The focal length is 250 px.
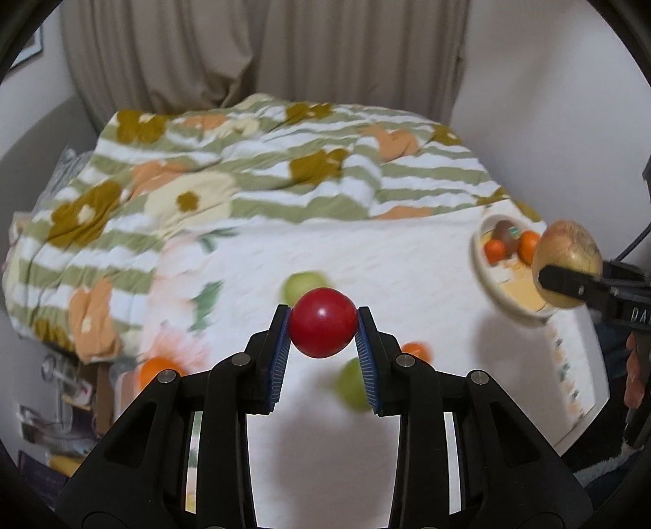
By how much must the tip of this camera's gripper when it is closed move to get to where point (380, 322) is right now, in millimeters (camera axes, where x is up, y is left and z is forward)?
(-49, -64, 141)

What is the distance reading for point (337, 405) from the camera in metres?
0.213

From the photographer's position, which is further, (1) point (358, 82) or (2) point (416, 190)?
(1) point (358, 82)

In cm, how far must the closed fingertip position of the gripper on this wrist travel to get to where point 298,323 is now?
2.9

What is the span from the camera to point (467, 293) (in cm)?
29.7

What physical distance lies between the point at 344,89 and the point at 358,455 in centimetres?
146.5

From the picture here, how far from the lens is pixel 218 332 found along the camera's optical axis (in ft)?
0.828

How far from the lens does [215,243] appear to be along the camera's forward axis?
0.328m

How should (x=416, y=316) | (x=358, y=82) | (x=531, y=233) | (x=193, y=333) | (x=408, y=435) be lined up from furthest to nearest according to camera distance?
(x=358, y=82)
(x=531, y=233)
(x=416, y=316)
(x=193, y=333)
(x=408, y=435)

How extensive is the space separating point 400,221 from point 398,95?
1.239 meters

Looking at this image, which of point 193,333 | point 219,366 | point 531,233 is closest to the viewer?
point 219,366

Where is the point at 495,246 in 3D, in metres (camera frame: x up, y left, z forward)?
(0.004, -0.249, 0.302)

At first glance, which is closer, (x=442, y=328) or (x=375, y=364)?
(x=375, y=364)

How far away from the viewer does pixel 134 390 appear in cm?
17.9

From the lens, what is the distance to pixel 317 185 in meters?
0.678

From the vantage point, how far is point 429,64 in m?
1.033

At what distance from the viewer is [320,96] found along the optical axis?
1205 mm

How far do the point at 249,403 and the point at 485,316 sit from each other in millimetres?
322

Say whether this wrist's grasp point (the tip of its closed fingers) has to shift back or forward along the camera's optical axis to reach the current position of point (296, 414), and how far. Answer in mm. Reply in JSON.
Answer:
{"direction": "forward", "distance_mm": 75}

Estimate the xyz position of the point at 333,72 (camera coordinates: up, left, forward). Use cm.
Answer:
(93.8, -5.4, 109.0)

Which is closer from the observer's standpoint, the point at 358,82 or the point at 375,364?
the point at 375,364

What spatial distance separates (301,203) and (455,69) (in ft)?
3.914

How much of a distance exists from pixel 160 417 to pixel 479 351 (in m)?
0.320

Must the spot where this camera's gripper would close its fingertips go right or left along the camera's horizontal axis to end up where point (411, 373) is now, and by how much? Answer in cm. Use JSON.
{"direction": "right", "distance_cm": 2.8}

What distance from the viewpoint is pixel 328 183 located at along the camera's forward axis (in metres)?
0.624

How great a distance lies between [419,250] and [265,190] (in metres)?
0.482

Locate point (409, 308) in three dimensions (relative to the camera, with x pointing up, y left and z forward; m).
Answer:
(-0.071, -0.103, 0.283)
